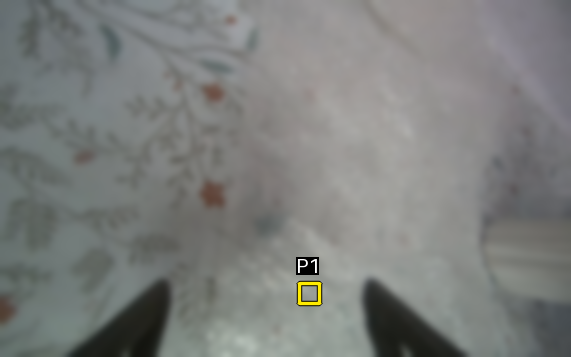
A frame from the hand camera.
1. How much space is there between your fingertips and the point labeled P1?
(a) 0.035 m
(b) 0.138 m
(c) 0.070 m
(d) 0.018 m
(c)
